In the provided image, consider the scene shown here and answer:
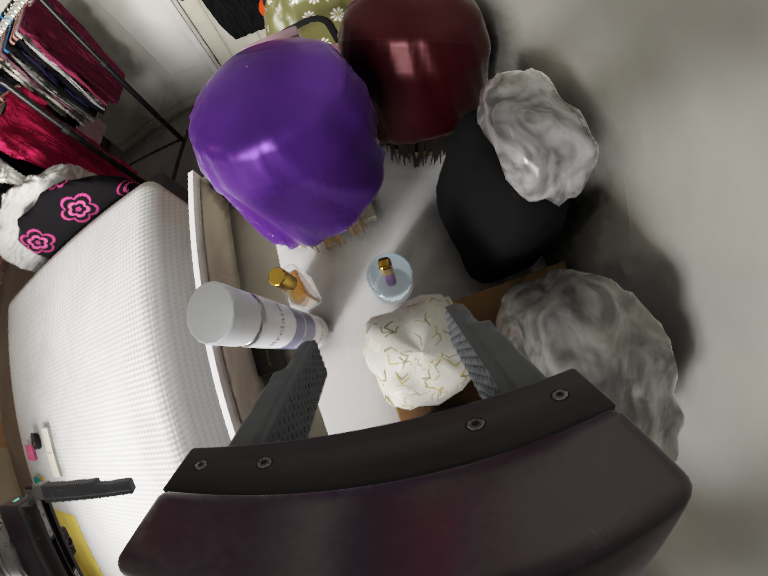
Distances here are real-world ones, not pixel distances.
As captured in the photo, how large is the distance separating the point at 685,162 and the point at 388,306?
42.2cm

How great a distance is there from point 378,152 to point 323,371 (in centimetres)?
27.1

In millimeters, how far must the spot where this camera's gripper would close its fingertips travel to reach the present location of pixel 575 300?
138

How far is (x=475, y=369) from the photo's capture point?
0.12 m

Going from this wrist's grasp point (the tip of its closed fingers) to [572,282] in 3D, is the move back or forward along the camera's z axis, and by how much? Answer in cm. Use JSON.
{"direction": "forward", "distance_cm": 2.6}

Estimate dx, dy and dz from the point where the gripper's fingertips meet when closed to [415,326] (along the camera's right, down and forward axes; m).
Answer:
(0.029, 0.004, 0.111)

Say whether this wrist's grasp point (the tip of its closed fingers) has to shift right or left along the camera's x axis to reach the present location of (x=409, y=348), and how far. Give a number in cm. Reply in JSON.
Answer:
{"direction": "right", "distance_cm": 2.4}

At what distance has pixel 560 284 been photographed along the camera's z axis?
0.22 m

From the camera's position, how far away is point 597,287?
195mm

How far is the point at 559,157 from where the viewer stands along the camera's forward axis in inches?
8.66

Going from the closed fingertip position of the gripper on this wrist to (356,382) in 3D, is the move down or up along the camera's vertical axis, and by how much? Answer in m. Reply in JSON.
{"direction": "down", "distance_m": 0.112}

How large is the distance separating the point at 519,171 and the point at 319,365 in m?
0.22

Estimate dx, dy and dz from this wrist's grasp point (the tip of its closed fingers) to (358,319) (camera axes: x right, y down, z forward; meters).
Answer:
(-0.039, 0.017, 0.302)

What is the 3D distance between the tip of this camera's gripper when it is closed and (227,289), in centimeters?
13.3

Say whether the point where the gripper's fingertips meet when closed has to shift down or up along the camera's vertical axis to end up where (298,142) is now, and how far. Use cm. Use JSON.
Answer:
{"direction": "up", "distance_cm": 15.7}

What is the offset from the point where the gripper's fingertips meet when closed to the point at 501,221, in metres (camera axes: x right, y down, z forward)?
(0.115, -0.096, 0.106)

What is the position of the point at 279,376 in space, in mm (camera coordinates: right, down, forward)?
(-49, 42, 140)

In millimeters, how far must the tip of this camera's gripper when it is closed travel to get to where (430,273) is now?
317

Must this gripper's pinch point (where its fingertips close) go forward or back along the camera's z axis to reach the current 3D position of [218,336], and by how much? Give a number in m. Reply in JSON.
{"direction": "forward", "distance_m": 0.036}

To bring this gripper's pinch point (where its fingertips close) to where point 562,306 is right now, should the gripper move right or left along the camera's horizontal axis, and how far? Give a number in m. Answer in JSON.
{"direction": "right", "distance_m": 0.129}
